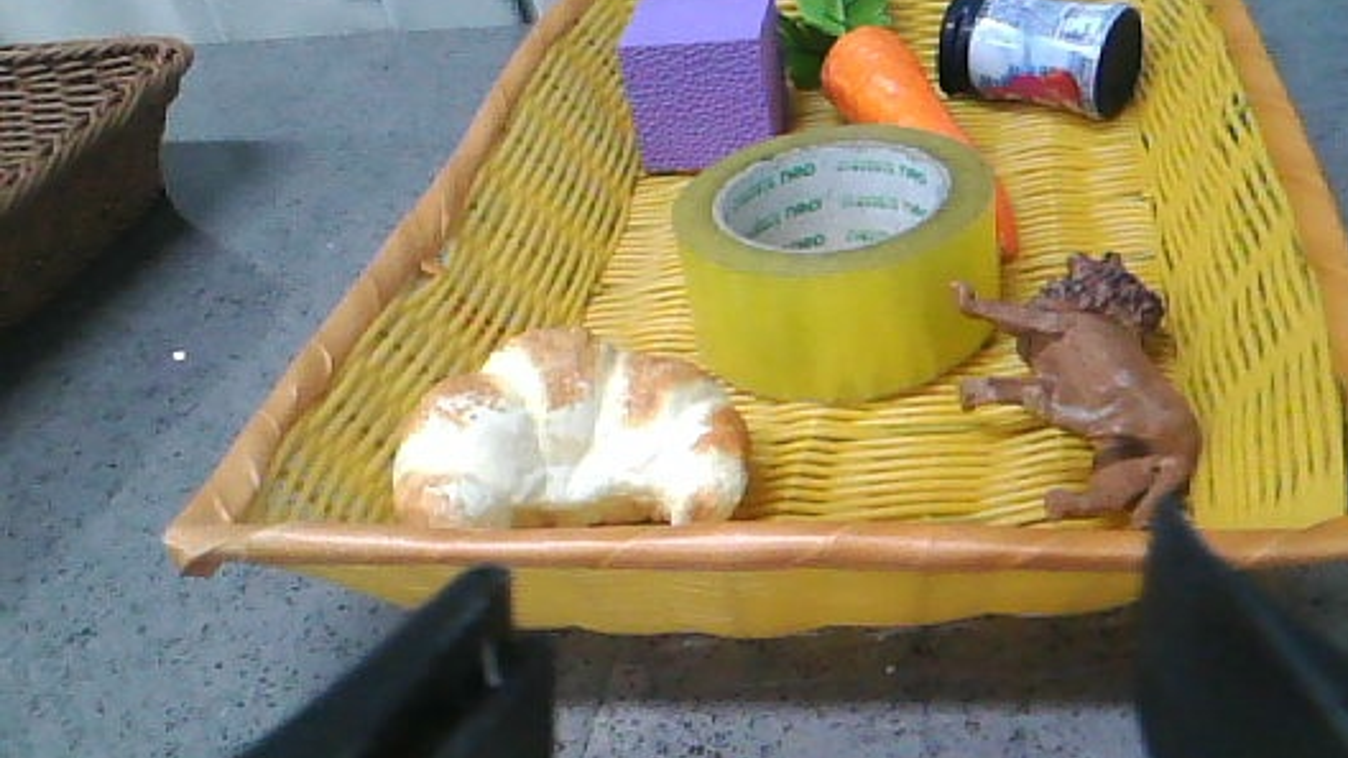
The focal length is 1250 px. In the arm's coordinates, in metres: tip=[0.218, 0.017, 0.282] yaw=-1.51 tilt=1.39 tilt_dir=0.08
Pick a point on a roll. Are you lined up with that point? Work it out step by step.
Roll: at (859, 205)
Where the gripper would land if lowered vertically: below the picture
Offset right in the picture ≈ -0.002 m
Offset up in the picture ≈ 0.343 m
Picture right, in the arm's axes = (cos(yaw), sin(yaw)) = (cos(-1.51), sin(-1.51)) = (0.061, -0.998)
Picture up, in the arm's axes = (-sin(yaw), cos(yaw)) = (0.998, 0.061)
Move = offset right × picture right + offset up × picture up = -0.002 × (0.061, -0.998) + 0.343 × (0.998, 0.061) = (0.342, 0.023) m
New position = tip + move = (0.218, 0.017) + (0.342, 0.023) = (0.560, 0.040) m
Distance to move = √(0.342² + 0.023²) = 0.343 m
Lined up (within 0.02 m)? 0.343 ≥ 0.02, so no
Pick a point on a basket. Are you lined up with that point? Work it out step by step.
Basket: at (570, 236)
Where the gripper would land if lowered vertically: below the picture
Offset right in the picture ≈ -0.118 m
Offset up in the picture ≈ 0.356 m
Picture right, in the arm's axes = (cos(yaw), sin(yaw)) = (cos(-1.51), sin(-1.51)) = (0.061, -0.998)
Picture up, in the arm's axes = (-sin(yaw), cos(yaw)) = (0.998, 0.061)
Move = offset right × picture right + offset up × picture up = -0.118 × (0.061, -0.998) + 0.356 × (0.998, 0.061) = (0.348, 0.139) m
New position = tip + move = (0.218, 0.017) + (0.348, 0.139) = (0.566, 0.156) m
Distance to move = √(0.348² + 0.139²) = 0.375 m
Lined up (within 0.02 m)? 0.375 ≥ 0.02, so no
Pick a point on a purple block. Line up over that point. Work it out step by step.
Purple block: at (700, 57)
Where the gripper would land if lowered vertically: below the picture
Offset right in the picture ≈ -0.060 m
Offset up in the picture ≈ 0.408 m
Picture right, in the arm's axes = (cos(yaw), sin(yaw)) = (cos(-1.51), sin(-1.51)) = (0.061, -0.998)
Picture up, in the arm's axes = (-sin(yaw), cos(yaw)) = (0.998, 0.061)
Move = offset right × picture right + offset up × picture up = -0.060 × (0.061, -0.998) + 0.408 × (0.998, 0.061) = (0.404, 0.085) m
New position = tip + move = (0.218, 0.017) + (0.404, 0.085) = (0.622, 0.102) m
Distance to move = √(0.404² + 0.085²) = 0.413 m
Already lined up (within 0.02 m)? 0.413 ≥ 0.02, so no
